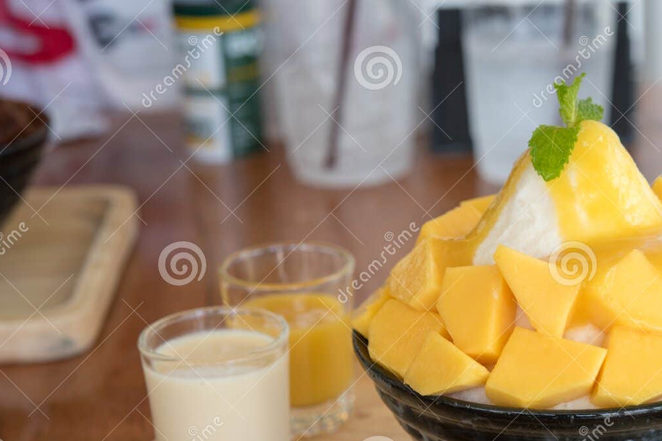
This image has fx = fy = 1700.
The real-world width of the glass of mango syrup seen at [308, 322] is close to 5 centimetres.
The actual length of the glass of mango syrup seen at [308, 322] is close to 8 centimetres.
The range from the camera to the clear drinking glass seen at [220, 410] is 63 centimetres.
